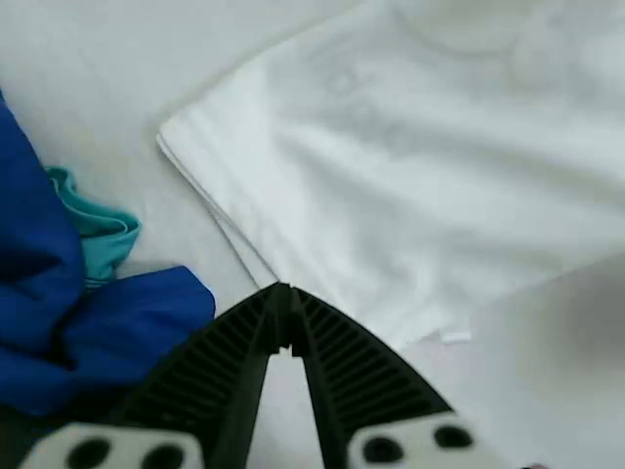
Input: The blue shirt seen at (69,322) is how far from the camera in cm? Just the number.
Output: 18.0
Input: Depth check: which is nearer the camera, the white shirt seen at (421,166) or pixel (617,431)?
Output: white shirt seen at (421,166)
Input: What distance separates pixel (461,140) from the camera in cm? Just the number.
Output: 19.1
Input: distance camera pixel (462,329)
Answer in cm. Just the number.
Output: 22.6
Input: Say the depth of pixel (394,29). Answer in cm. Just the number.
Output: 17.5
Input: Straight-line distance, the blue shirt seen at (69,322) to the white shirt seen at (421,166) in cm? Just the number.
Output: 16.1
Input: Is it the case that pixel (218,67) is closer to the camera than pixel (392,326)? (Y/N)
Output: Y.
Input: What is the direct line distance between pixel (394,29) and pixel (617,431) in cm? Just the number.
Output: 25.3
